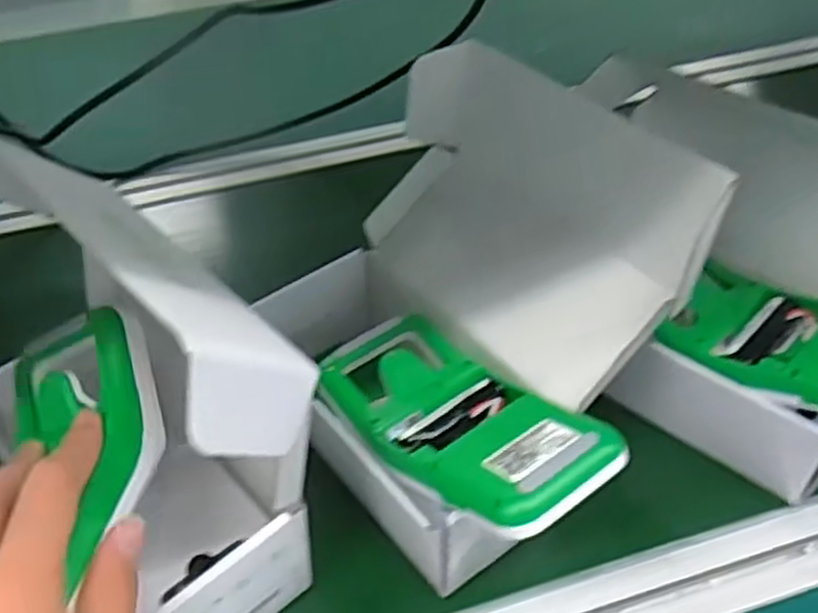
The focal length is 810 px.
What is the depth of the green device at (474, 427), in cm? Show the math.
Edges: (332, 352), (586, 498)
Actual span ≈ 14.6 cm
Apparent span = sqrt((586 - 332)^2 + (498 - 352)^2) = 293 px
Distance = focal length * actual span / apparent span = 810 * 14.6 / 293 = 40.4 cm
